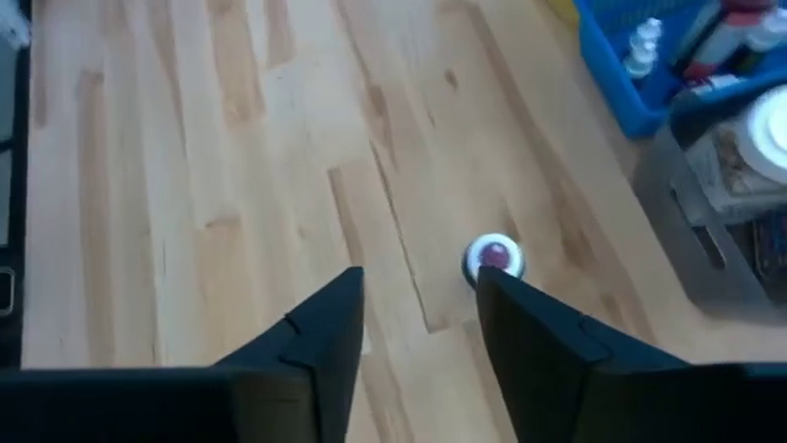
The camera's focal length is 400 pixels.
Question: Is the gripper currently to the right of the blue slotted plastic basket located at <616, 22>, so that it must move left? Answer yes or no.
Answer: no

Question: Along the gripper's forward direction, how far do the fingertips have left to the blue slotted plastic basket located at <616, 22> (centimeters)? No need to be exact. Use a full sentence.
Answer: Looking down the gripper's axis, the fingertips are behind the blue slotted plastic basket located at <616, 22> by 26 cm.

